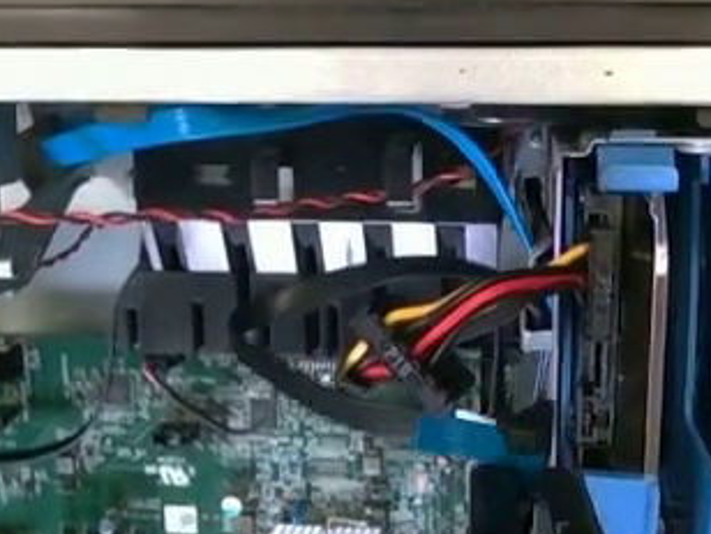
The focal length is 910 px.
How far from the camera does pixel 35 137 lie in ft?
0.737

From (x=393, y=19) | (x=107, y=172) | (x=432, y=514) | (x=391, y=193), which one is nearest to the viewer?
(x=393, y=19)

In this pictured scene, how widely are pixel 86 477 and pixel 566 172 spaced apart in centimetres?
26.9

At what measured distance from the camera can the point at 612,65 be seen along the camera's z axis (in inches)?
6.68

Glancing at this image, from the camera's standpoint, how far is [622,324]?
19.9 cm

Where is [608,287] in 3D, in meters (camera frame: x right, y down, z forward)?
(0.053, 0.004, 0.188)

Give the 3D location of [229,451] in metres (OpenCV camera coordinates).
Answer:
(-0.049, 0.074, 0.374)

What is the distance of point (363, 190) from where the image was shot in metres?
0.250

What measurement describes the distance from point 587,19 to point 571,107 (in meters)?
0.021

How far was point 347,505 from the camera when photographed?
0.369m

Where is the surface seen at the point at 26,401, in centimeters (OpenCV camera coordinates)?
(-13.2, 5.4, 38.6)

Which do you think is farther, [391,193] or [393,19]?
[391,193]

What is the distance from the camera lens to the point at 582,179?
19.5cm

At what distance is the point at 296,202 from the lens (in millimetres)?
248

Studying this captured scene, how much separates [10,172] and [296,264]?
0.273ft

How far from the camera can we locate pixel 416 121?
0.801ft

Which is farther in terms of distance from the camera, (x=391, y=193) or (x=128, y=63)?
(x=391, y=193)

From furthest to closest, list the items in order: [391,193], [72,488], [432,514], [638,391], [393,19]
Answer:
1. [72,488]
2. [432,514]
3. [391,193]
4. [638,391]
5. [393,19]

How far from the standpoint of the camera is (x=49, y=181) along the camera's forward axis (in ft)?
0.771

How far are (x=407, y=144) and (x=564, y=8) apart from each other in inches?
3.16

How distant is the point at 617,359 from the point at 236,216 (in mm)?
114

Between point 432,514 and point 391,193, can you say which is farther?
point 432,514

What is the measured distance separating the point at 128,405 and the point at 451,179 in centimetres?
19.2
